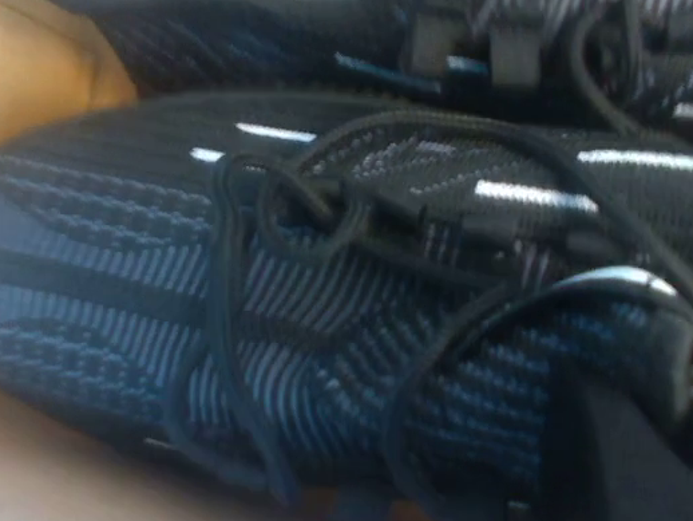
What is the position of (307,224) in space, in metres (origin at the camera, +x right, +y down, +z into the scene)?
(-0.008, -0.007, 0.156)

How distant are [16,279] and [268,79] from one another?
0.248 ft

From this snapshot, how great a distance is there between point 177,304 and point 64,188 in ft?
0.123

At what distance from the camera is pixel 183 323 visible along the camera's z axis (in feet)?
0.556

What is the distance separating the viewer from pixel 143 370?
0.569 ft

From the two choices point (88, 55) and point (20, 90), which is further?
point (88, 55)

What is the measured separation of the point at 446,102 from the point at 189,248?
66mm

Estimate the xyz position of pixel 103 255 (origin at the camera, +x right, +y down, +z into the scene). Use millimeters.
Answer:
(-53, -1, 174)

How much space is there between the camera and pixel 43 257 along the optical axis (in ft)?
0.569

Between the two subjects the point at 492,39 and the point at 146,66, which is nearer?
the point at 492,39

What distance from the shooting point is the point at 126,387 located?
17.4 cm

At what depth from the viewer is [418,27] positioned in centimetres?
17.3

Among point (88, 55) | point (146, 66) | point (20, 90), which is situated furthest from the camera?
point (88, 55)

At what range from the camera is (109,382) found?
0.175 metres

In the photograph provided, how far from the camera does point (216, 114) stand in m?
0.183

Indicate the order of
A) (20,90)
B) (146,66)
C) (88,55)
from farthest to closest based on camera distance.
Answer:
1. (88,55)
2. (20,90)
3. (146,66)

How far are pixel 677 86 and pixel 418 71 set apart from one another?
54 mm

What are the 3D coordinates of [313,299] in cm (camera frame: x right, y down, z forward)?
(-0.6, 0.8, 15.7)

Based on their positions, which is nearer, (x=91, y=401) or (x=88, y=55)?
(x=91, y=401)

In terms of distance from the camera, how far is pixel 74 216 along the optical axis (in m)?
0.174

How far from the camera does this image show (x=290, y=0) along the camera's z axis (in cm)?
17.7

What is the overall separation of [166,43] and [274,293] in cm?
7.8

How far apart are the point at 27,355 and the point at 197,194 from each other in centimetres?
5.3
